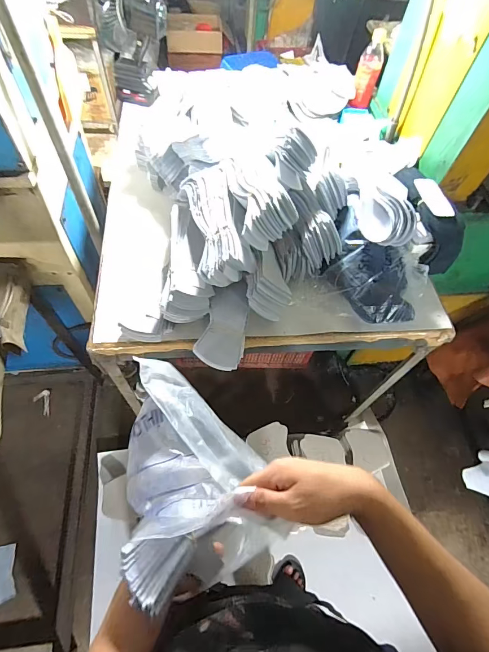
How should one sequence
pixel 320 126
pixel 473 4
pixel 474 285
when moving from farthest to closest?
pixel 474 285
pixel 320 126
pixel 473 4

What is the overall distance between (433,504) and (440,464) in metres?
0.162

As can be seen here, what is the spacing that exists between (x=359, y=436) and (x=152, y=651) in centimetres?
100.1

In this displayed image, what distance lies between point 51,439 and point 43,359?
398mm

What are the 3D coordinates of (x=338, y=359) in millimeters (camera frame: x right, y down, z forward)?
(430, 151, 1620)

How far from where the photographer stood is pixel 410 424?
151.9 cm

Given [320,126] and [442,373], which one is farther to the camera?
[442,373]

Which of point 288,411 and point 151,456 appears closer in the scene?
point 151,456

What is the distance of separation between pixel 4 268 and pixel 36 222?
0.179 metres

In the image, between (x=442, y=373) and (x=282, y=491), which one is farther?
(x=442, y=373)

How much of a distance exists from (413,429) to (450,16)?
1.366 m

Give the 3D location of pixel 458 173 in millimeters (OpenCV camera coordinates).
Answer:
(480, -343, 796)

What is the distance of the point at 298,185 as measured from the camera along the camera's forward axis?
0.678 metres

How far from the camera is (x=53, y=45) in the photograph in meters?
0.829

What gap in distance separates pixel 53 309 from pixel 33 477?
71.8 cm

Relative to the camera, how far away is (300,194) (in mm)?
687

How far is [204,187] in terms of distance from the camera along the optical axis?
2.134ft

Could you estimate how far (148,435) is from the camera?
527 millimetres

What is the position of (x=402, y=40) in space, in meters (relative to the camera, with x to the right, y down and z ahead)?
(0.404, -0.731, 0.907)

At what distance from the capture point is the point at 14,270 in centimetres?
88.5

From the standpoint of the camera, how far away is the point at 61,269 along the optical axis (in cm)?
93.5

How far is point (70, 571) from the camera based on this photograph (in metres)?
1.157

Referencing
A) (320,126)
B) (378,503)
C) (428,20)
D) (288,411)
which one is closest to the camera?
(378,503)
